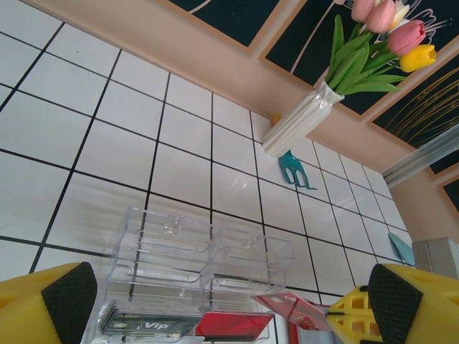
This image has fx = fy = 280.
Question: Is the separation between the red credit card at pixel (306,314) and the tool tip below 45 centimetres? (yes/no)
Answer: yes

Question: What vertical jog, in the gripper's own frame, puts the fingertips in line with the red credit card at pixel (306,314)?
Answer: down 15.3 centimetres

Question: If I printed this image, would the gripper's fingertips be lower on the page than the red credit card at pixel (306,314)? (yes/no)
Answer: no

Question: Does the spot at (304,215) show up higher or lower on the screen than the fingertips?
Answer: higher

